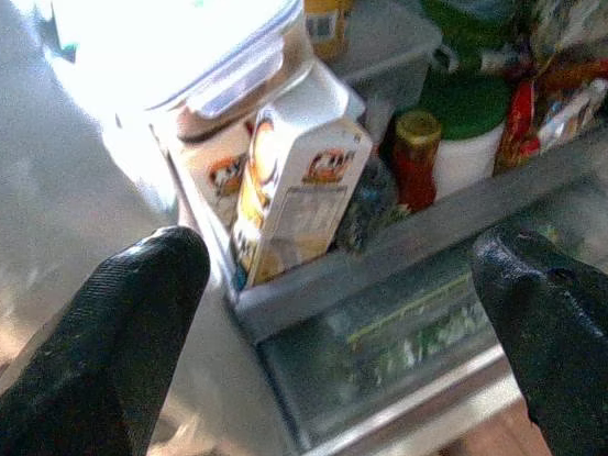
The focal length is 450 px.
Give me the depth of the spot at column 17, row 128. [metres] 0.135 m
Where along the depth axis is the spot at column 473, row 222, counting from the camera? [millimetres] 478 mm
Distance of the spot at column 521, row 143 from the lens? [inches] 15.9 in
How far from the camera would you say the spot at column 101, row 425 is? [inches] 2.4 in
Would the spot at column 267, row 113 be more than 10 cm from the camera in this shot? yes
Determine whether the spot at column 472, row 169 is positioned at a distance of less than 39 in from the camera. yes
